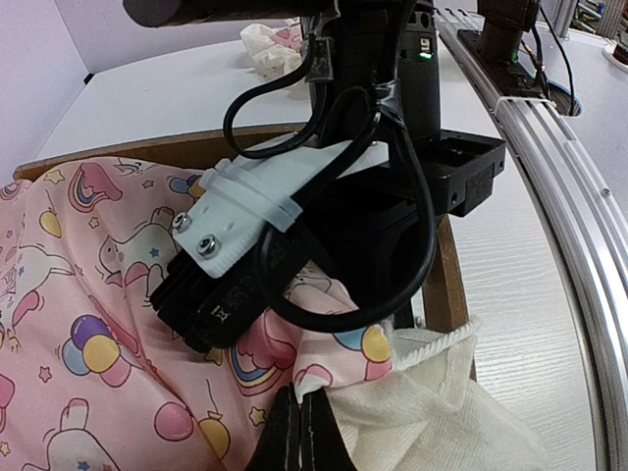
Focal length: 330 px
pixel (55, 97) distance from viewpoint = 502mm
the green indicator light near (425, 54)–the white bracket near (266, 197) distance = 81mm
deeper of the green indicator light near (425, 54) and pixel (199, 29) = pixel (199, 29)
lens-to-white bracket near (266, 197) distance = 93mm
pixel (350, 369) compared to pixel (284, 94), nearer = pixel (350, 369)
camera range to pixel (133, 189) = 143mm
